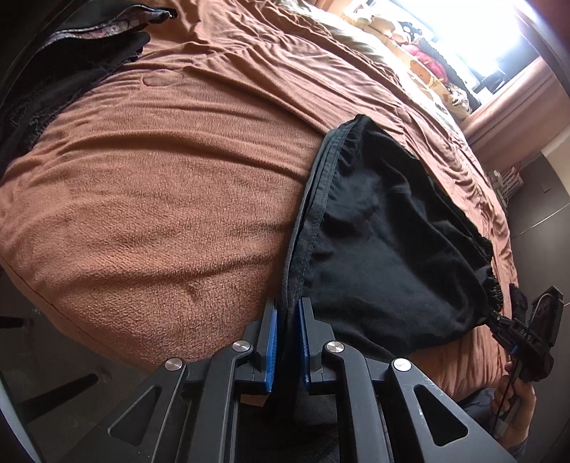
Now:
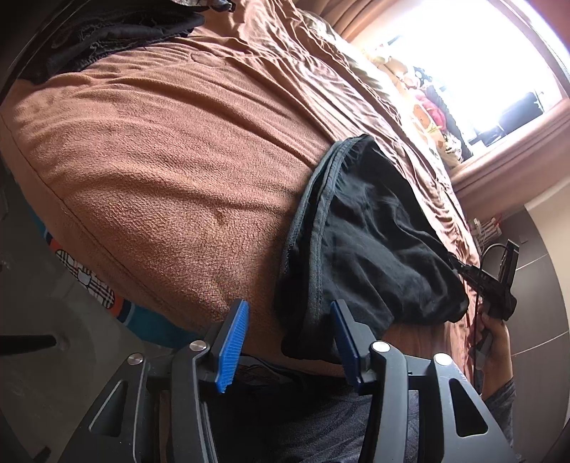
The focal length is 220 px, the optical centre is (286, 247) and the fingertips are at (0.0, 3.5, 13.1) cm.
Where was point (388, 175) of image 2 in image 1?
[394, 157]
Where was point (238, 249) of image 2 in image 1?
[219, 323]
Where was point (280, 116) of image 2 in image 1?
[254, 122]
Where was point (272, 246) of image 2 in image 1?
[258, 306]
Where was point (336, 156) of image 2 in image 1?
[329, 153]
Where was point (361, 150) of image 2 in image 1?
[358, 137]
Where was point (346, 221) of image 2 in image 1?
[346, 240]
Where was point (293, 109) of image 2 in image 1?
[269, 107]
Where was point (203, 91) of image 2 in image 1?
[157, 125]
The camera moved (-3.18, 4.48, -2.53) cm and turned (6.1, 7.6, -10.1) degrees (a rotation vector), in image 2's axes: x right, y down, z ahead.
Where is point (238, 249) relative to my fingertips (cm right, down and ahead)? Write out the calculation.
In image 1: (219, 323)
Lens distortion: small
Corrected for the turn = (219, 323) rotated by (-6.1, -7.6, 10.1) degrees = (166, 338)
Disparity in y = 338 − 249 = 89 px
Pixels from centre = 338 − 247 = 91 px
Depth = (focal length × move down − pixels from centre × move ahead) / disparity = (220 × 4.48 − 91 × (-2.53)) / 89 = (985.6 − (-230.23)) / 89 = 1215.83 / 89 = 13.7 cm
Right of the camera = (x − centre x) × depth / focal length = (238 − 286) × 13.7 / 220 = -3.0 cm
Down from the camera = (y − centre y) × depth / focal length = (249 − 247) × 13.7 / 220 = 0.1 cm
From the fingertips = (right, down, depth) − fingertips = (-3.0, 0.1, 13.7) − (0.0, 3.5, 13.1) = (-3.0, -3.4, 0.6) cm
Would the fingertips close on that exact spot? no
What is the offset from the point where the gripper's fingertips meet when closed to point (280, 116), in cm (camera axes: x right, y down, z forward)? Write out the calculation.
In image 1: (254, 122)
Lens distortion: large, but it mostly cancels out here
Corrected for the turn = (254, 122) rotated by (-6.1, -7.6, 10.1) degrees = (246, 143)
Disparity in x = 246 − 280 = -34 px
Pixels from centre = 246 − 286 = -40 px
Depth = (focal length × move right − pixels from centre × move ahead) / disparity = (220 × (-3.18) − (-40) × (-2.53)) / (-34) = (-699.6 − 101.2) / (-34) = -800.8 / (-34) = 23.6 cm
Right of the camera ≈ -0.8 cm
Down from the camera ≈ -16.1 cm
From the fingertips = (right, down, depth) − fingertips = (-0.8, -16.1, 23.6) − (0.0, 3.5, 13.1) = (-0.8, -19.6, 10.5) cm
Would the fingertips close on that exact spot? no
